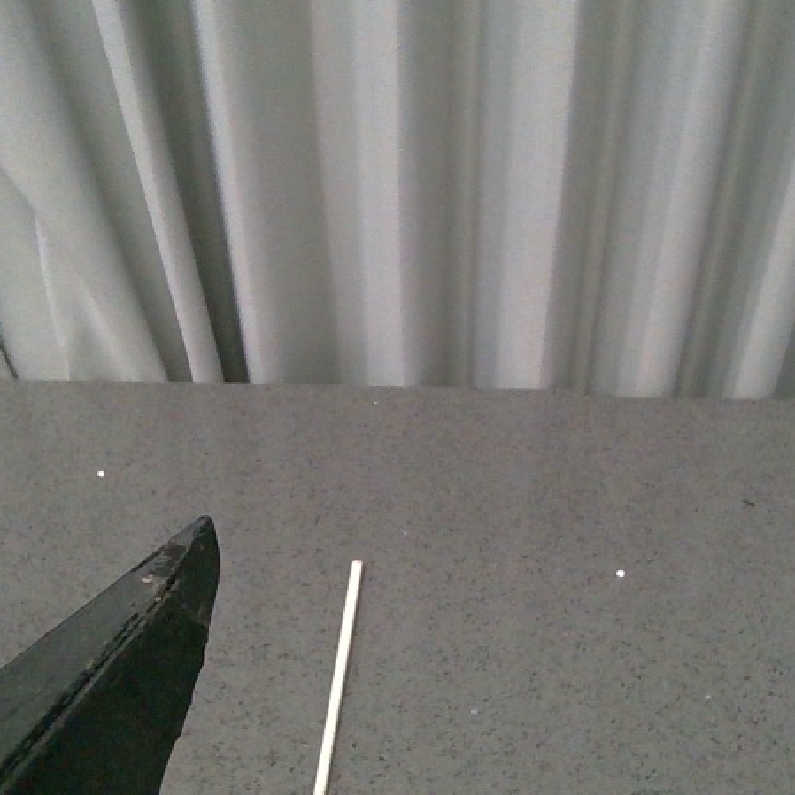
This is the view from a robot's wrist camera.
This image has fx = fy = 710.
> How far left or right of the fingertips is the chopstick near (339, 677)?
Probably 6 centimeters left.
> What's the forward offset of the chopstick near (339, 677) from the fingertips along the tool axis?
Close to 19 centimeters.
